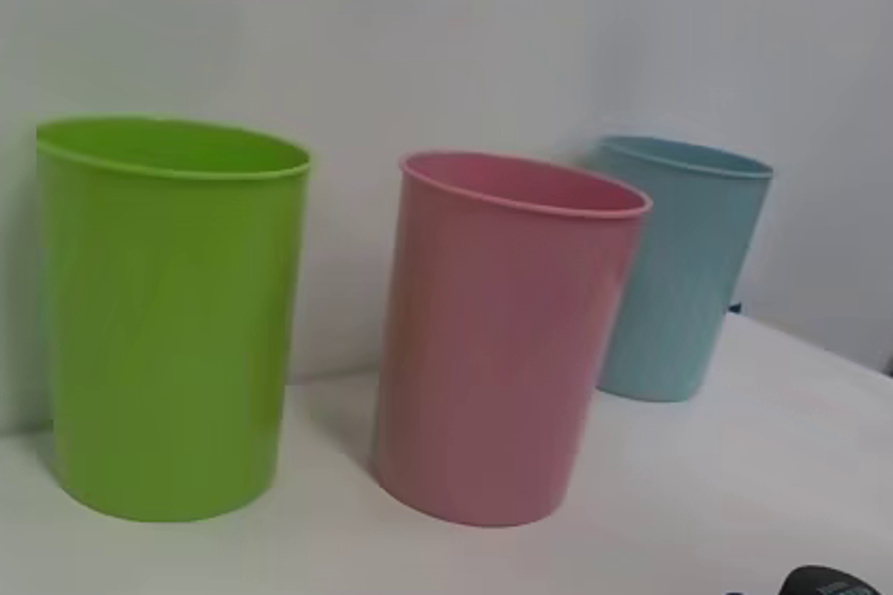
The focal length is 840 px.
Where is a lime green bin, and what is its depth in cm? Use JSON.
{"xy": [172, 313], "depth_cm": 47.7}
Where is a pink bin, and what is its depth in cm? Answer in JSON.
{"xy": [502, 334], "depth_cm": 52.3}
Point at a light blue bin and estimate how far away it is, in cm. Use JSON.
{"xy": [677, 264], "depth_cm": 75.2}
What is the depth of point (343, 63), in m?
0.64
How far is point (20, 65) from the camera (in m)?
0.51
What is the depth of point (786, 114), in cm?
101.9
